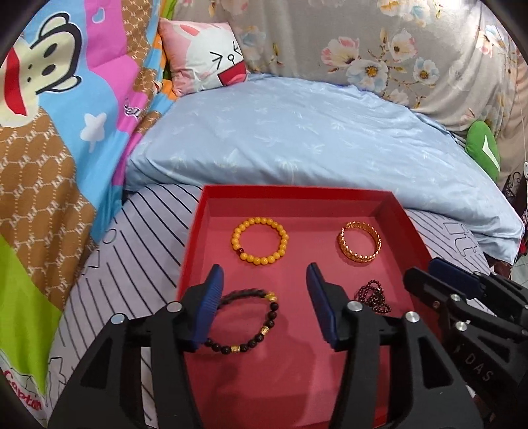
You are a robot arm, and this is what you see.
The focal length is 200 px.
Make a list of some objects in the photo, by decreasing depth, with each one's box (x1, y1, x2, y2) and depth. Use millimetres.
light blue blanket: [126, 76, 524, 263], 360 mm
gold bracelet: [231, 217, 289, 265], 214 mm
gold bracelet: [337, 221, 381, 263], 209 mm
dark bead necklace: [354, 280, 392, 314], 175 mm
red box: [178, 185, 431, 429], 125 mm

